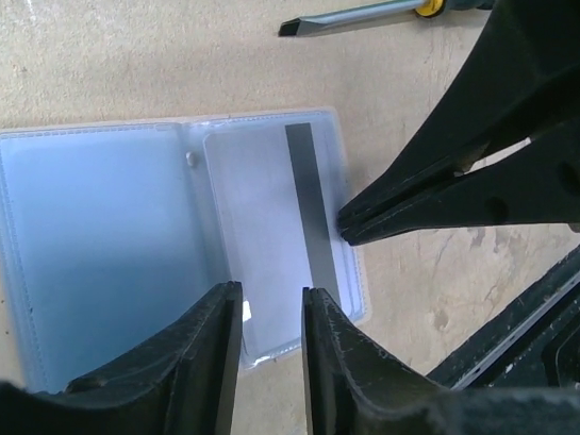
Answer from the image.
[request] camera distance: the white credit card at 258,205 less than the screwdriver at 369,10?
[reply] yep
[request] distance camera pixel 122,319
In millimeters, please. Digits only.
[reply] 150
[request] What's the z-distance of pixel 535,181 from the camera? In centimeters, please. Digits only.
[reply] 10.3
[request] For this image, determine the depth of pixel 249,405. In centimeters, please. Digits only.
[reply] 18.6
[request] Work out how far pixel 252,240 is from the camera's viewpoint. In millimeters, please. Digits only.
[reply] 177
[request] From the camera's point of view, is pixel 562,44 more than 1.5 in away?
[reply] yep
